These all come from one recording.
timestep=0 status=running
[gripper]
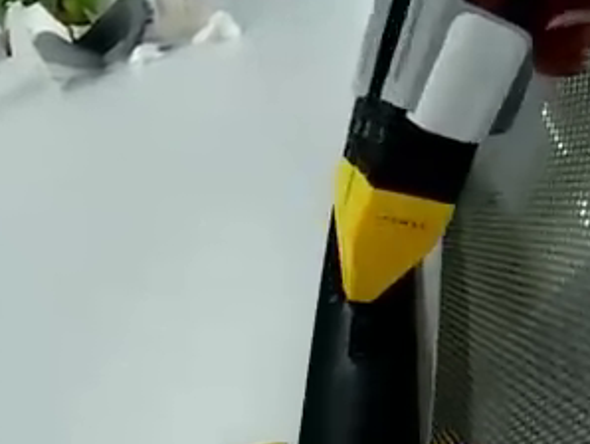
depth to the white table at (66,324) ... 18 cm
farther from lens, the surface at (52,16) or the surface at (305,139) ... the surface at (52,16)
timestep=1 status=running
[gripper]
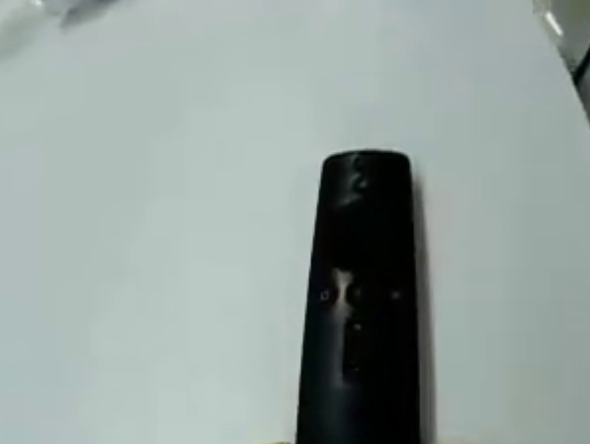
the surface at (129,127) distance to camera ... 24 cm
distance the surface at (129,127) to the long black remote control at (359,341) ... 20 cm
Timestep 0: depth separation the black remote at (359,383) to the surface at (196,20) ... 43 cm
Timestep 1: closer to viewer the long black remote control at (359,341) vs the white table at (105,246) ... the long black remote control
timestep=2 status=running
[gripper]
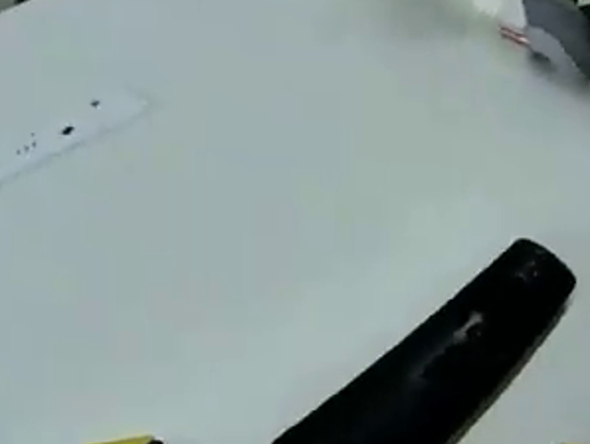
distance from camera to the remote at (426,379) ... 13 cm
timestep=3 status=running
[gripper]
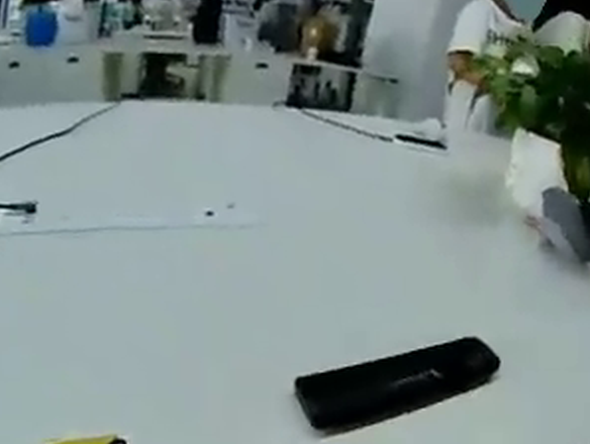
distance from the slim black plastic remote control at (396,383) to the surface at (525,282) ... 25 cm
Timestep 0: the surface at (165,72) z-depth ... 45 cm
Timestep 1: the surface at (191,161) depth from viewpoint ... 21 cm
